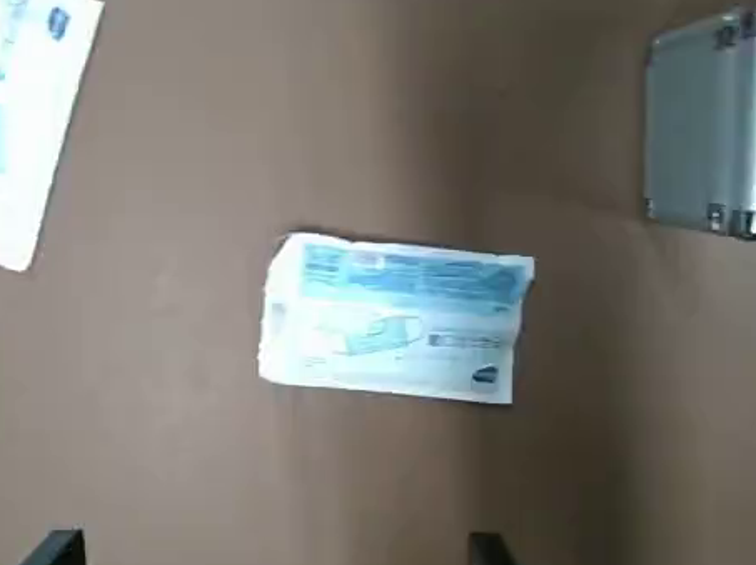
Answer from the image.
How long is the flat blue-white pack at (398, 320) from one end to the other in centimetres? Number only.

24.5

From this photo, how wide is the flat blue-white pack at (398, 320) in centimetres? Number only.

14.0

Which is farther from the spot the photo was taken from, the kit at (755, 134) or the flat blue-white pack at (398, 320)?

flat blue-white pack

